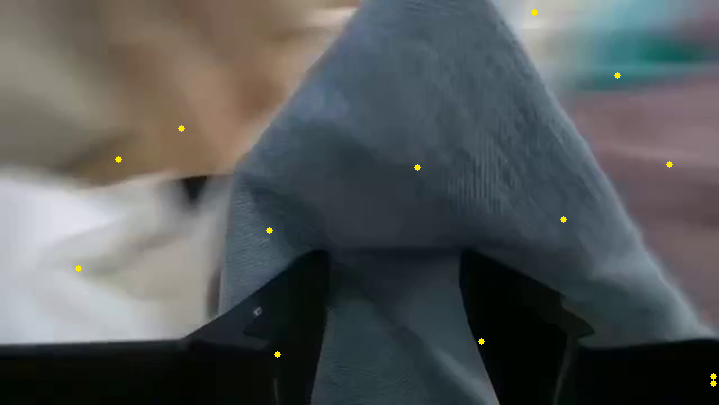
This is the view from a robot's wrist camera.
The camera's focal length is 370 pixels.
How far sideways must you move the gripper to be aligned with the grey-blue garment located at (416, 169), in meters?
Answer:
Roughly 0.002 metres to the right.
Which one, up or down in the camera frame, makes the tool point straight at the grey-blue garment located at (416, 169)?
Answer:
The gripper should go up.
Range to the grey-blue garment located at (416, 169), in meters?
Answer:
Close to 0.092 metres.
